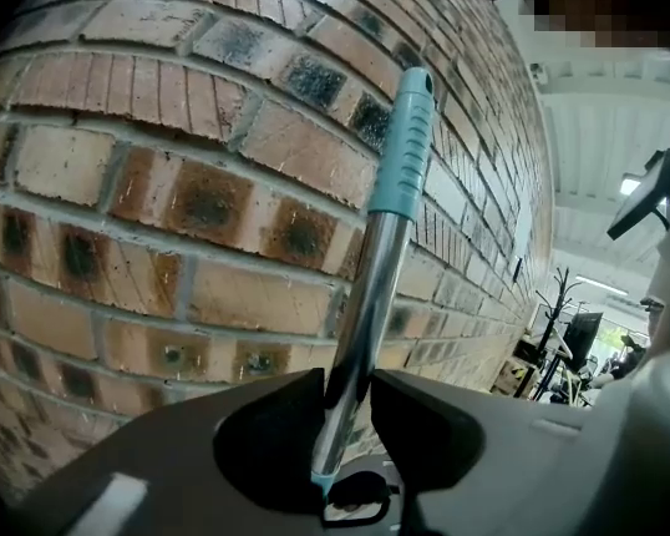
### Is the gap between the camera and the spot at pixel (258, 311) smaller than 69 millimetres?
no

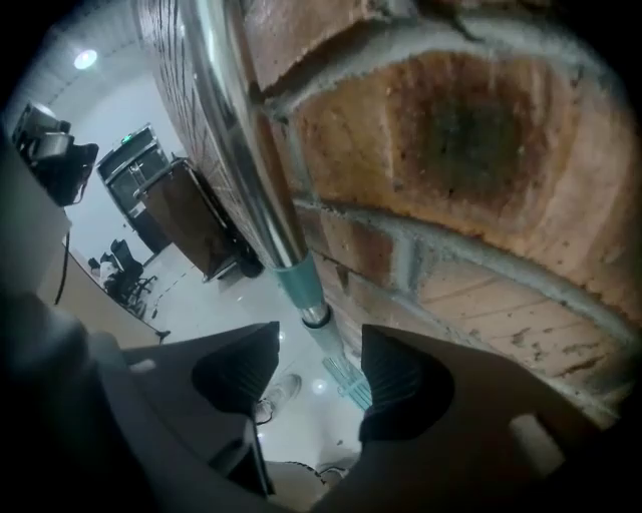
### Is the gap between the camera and the spot at pixel (317, 371) smaller than 290 millimetres?
no

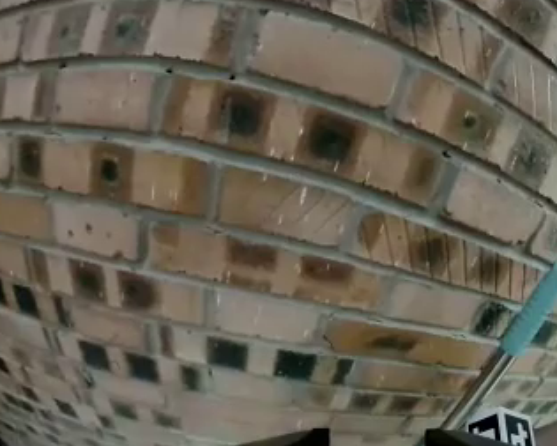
### Is the gap between the camera and the red-brown brick wall at (246, 126) smaller than 500 millimetres?
yes

